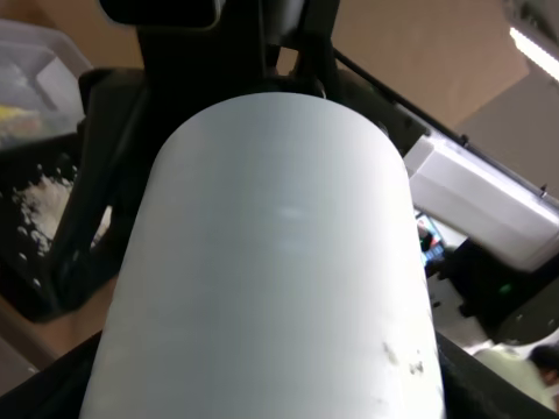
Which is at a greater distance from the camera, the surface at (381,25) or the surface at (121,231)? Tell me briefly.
My answer is the surface at (381,25).
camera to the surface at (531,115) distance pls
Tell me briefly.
Approximately 354.6 centimetres.
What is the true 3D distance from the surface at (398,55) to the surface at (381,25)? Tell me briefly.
Estimated: 7.5 centimetres.
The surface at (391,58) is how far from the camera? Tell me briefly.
It's 84.2 centimetres away.
